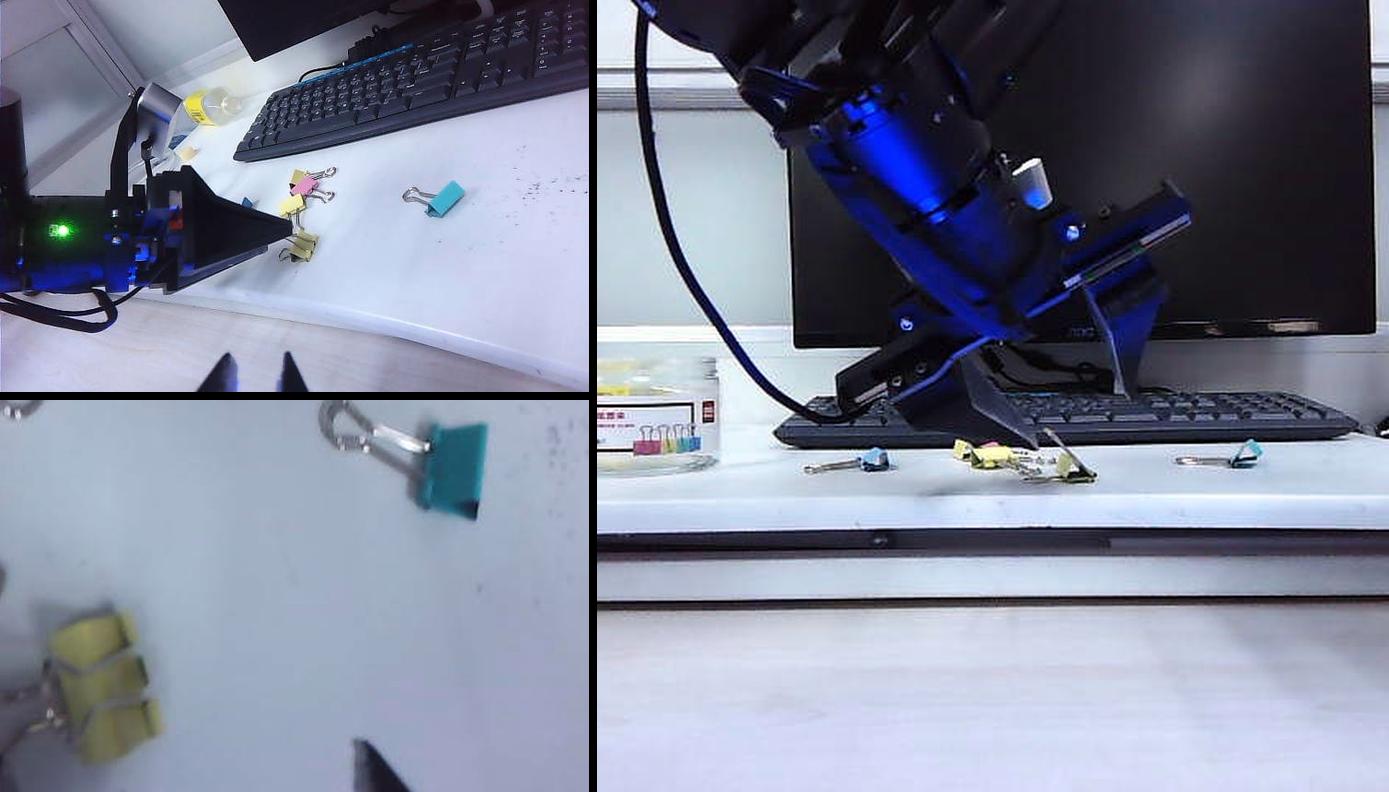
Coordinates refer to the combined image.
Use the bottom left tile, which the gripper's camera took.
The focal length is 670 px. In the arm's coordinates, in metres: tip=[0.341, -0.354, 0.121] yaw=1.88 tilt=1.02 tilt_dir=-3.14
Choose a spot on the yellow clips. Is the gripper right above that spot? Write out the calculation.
Yellow clips: pixel (106, 685)
Where the gripper would land: (103, 778)
Gap right in the image: about -0.002 m
Gap up in the image: about 0.015 m
Image right, in the arm's axes = (cos(yaw), sin(yaw)) = (cos(1.88), sin(1.88)) = (-0.304, 0.953)
Image up, in the arm's axes = (-sin(yaw), cos(yaw)) = (-0.953, -0.304)
Move = gap right * image right + gap up * image up = -0.002 * (-0.304, 0.953) + 0.015 * (-0.953, -0.304) = (-0.014, -0.006) m
Goal = tip + move = (0.341, -0.354) + (-0.014, -0.006) = (0.327, -0.360) m
Length of the move = sqrt((-0.014)^2 + (-0.006)^2) = 0.015 m
Lined up (within 0.02 m)? 0.015 < 0.02, so yes
